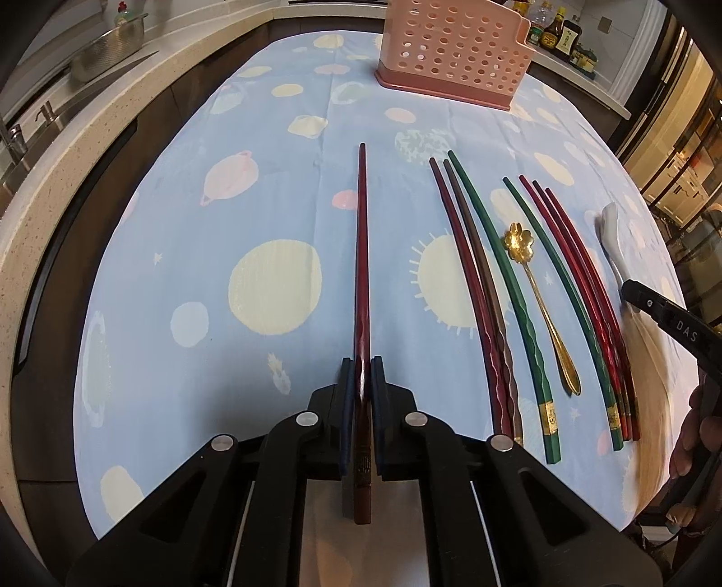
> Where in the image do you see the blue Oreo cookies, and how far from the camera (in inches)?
The camera can't see the blue Oreo cookies from here.
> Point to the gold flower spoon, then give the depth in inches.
<537, 294>, 6 inches
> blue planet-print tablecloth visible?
yes
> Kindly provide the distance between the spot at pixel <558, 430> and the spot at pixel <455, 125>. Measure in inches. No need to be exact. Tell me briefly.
From the spot at pixel <558, 430> to the spot at pixel <455, 125> it is 11 inches.
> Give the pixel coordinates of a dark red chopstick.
<361, 253>
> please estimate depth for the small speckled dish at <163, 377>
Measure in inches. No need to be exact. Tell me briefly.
I can't tell, because I don't see any small speckled dish.
